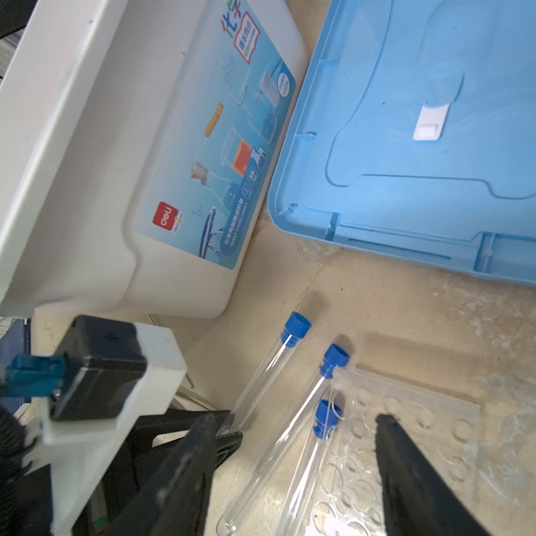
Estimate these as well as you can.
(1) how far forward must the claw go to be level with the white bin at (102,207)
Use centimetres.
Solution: 10.8
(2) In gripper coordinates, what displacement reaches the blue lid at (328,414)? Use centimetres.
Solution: right 2.4, down 8.6 and forward 7.6
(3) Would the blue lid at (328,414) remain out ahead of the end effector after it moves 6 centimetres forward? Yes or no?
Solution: yes
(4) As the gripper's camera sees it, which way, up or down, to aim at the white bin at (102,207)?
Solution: up
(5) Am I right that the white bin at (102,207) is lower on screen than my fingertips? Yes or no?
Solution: no
